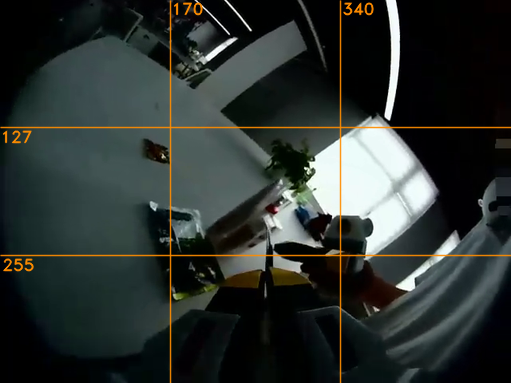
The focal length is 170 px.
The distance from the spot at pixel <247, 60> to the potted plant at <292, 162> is 235.8 cm.
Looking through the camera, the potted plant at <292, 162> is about 108.2 cm away.
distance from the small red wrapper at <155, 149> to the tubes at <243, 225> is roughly 25.9 cm
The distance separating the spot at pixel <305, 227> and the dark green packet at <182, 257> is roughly 107.0 cm.
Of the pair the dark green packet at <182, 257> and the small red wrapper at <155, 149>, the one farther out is the small red wrapper.
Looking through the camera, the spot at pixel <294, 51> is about 229.7 cm away.
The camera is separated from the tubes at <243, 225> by 30.7 cm.
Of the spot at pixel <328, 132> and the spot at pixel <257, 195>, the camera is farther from the spot at pixel <328, 132>.
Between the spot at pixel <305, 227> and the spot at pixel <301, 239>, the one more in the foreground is the spot at pixel <301, 239>.
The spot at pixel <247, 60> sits 223.5 cm from the camera.
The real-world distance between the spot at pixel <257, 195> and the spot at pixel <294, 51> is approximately 336.9 cm.
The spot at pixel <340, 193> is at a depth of 237.3 cm.
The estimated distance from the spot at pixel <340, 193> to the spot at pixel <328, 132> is 105.3 cm.
